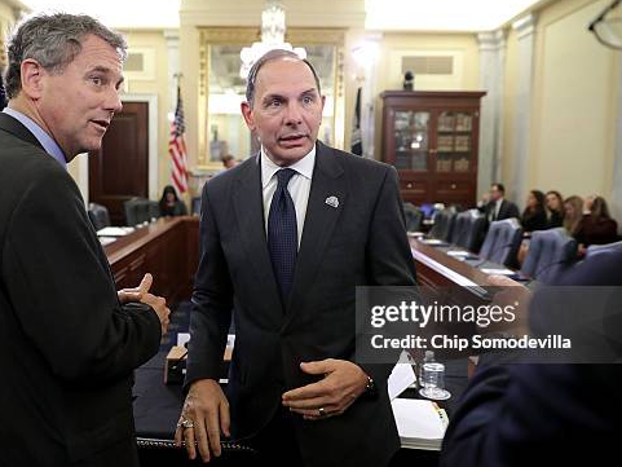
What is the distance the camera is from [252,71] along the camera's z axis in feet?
5.00

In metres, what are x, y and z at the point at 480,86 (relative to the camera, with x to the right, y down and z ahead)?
(3.01, -2.62, 11.18)

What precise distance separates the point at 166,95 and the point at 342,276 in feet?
34.6

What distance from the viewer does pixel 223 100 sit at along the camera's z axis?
9960mm

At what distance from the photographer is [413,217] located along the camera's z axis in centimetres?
857

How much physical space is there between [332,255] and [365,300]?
0.40 ft

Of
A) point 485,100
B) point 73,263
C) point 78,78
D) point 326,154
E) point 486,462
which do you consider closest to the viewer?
point 486,462

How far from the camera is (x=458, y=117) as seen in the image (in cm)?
1068

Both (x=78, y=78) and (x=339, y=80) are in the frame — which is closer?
(x=78, y=78)

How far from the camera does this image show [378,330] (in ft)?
3.57

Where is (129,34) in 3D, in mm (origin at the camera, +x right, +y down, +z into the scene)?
(-3242, -3567, 10999)

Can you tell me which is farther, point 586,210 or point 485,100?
point 485,100

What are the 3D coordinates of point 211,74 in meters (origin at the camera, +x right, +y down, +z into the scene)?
(-1.60, -2.55, 9.88)

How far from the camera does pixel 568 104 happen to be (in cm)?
868

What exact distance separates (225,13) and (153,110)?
2425 millimetres

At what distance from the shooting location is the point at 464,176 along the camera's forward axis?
35.4ft

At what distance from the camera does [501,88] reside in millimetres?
10962

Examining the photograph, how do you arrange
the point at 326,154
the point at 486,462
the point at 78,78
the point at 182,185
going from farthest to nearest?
1. the point at 182,185
2. the point at 326,154
3. the point at 78,78
4. the point at 486,462

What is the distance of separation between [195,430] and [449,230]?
7.17 metres

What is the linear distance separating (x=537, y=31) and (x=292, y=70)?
30.4 feet

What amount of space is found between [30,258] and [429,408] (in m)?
1.23

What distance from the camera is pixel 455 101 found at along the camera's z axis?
10.6 m
